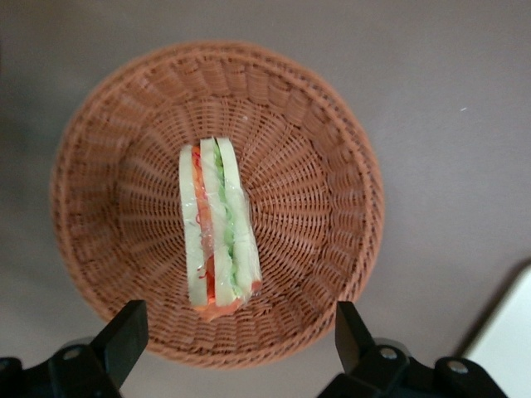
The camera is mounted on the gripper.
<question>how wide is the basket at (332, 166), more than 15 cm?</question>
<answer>Yes.</answer>
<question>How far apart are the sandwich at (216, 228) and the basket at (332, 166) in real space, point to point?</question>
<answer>12.6 cm.</answer>
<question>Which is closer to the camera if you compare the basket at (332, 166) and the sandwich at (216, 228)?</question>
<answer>The sandwich.</answer>
